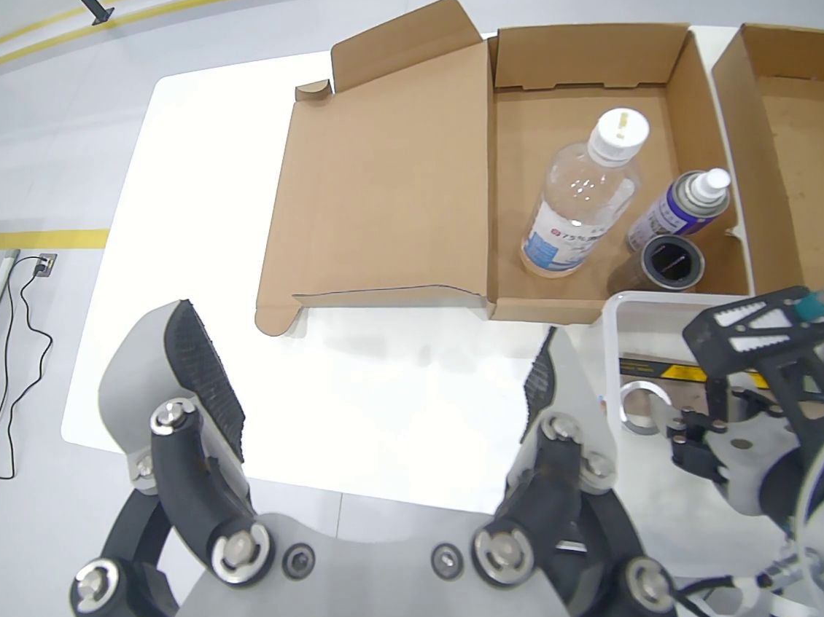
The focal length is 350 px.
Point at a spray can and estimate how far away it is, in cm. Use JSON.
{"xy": [696, 199], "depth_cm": 26.5}
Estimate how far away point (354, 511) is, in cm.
103.2
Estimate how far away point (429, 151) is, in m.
0.38
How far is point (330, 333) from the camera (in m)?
0.41
